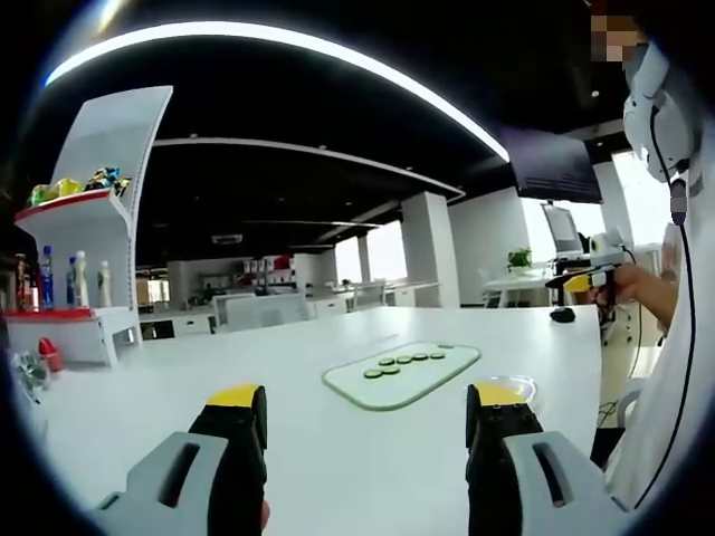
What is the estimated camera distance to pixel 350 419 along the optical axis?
0.868 ft

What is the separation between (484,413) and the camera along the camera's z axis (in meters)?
0.072

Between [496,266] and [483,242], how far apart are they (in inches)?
24.42

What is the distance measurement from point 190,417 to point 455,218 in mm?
5928

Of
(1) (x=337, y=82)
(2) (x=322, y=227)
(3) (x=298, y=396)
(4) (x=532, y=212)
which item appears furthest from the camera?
(2) (x=322, y=227)

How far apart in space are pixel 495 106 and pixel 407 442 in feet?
10.714

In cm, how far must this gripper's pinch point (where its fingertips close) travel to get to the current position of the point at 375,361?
38.0

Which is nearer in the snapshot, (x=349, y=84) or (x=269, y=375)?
(x=269, y=375)

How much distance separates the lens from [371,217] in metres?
5.866

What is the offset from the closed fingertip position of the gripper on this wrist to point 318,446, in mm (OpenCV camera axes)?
(-48, 142, 82)

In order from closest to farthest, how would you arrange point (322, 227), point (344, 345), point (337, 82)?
point (344, 345), point (337, 82), point (322, 227)

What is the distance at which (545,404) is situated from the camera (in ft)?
0.625

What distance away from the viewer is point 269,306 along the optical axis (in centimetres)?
115.5

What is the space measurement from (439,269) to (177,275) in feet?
19.803

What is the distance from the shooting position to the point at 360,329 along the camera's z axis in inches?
33.20

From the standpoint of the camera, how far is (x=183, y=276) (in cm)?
451.8

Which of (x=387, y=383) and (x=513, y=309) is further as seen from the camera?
(x=513, y=309)

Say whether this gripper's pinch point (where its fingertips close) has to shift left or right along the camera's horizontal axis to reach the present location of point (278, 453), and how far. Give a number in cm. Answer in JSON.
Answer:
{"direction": "left", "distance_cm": 9.1}

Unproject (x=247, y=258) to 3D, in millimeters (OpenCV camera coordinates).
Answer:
(-3012, -355, 5523)

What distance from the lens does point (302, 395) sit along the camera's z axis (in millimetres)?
340

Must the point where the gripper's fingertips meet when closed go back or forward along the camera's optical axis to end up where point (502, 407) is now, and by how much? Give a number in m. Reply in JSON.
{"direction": "back", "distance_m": 0.052}

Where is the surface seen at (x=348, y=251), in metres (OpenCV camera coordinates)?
(-0.456, -0.549, 6.303)

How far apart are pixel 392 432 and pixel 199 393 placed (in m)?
0.347

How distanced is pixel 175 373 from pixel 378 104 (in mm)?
2948

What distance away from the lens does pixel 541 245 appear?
12.253 feet

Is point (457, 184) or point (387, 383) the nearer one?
point (387, 383)

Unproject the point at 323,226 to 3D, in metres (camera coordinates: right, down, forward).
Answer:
(-1.101, -1.223, 6.110)
